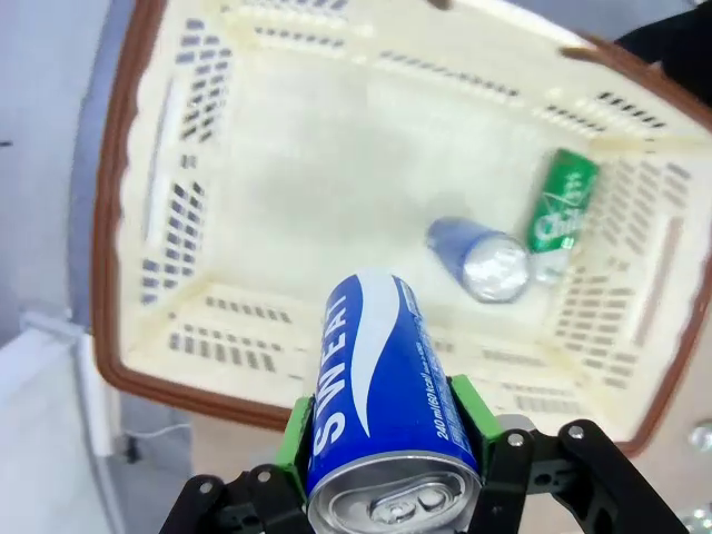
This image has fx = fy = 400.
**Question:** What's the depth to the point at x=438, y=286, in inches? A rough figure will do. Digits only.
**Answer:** 16

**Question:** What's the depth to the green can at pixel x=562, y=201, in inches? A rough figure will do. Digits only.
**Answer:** 13

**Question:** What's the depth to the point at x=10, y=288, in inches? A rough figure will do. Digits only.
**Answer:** 49

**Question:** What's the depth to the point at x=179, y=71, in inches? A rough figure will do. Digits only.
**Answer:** 8

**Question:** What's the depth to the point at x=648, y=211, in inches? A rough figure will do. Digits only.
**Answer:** 11

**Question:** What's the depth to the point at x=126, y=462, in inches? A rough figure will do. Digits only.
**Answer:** 58

